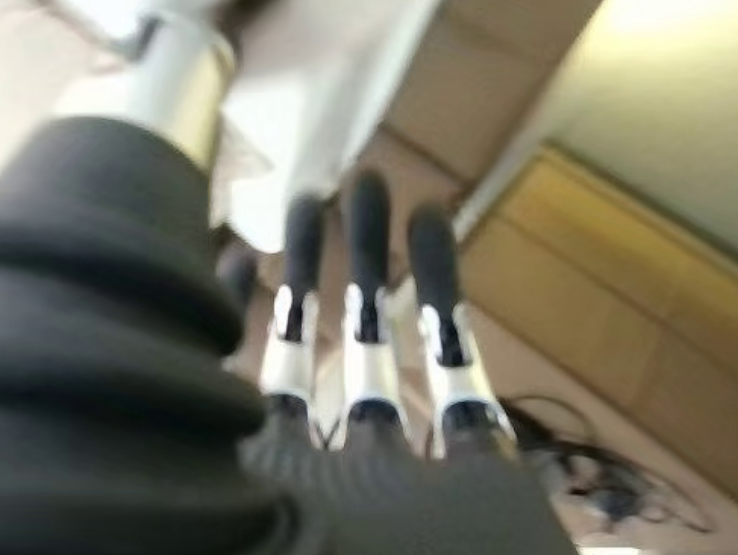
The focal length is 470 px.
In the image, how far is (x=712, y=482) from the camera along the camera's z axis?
1.796ft

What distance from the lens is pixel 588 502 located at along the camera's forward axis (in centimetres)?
67.4

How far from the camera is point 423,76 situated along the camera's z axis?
1.836 ft

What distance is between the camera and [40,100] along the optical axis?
22.56 inches

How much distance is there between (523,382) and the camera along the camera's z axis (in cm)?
60.2

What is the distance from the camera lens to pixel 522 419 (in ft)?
2.089

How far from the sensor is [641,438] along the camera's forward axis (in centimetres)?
55.7
